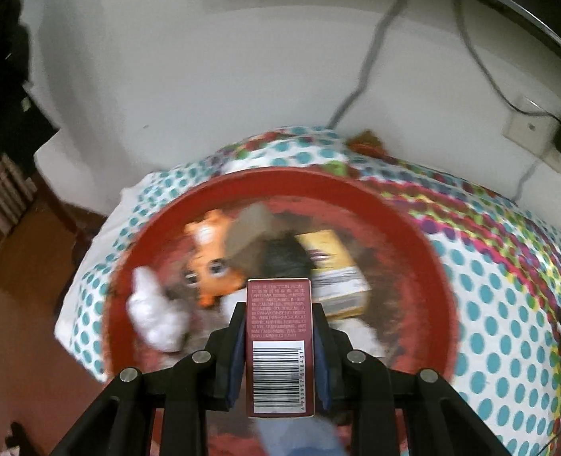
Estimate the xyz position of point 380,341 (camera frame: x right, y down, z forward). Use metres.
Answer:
(0.092, 0.102, 0.194)

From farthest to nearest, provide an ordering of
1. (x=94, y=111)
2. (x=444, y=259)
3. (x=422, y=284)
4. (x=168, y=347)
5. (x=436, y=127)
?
(x=94, y=111), (x=436, y=127), (x=444, y=259), (x=422, y=284), (x=168, y=347)

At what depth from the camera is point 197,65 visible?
1.214ft

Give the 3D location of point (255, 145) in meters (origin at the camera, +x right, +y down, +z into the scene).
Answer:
(-0.039, -0.129, 0.366)

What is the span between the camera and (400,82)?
291 millimetres

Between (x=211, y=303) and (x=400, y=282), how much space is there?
0.632 feet

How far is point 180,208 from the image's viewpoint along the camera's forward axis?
0.27m

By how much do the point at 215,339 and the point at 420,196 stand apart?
0.33m

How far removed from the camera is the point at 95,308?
1.046 feet

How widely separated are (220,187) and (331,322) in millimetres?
198

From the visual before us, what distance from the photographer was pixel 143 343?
19.2 cm

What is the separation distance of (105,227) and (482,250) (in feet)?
2.46

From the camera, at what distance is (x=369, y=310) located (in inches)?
8.46

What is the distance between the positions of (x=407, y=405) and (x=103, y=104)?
805 mm

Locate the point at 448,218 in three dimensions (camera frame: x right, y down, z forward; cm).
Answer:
(23.9, -1.9, 29.1)

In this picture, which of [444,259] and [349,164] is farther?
[349,164]

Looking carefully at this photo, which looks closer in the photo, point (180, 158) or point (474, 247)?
point (474, 247)

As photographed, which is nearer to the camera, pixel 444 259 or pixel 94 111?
pixel 444 259

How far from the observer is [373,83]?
309 mm

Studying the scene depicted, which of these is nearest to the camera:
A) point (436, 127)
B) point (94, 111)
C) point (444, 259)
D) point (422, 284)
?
point (422, 284)

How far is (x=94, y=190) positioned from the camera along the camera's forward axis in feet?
2.91

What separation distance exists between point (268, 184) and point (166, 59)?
14.25 inches

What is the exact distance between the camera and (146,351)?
0.617 feet
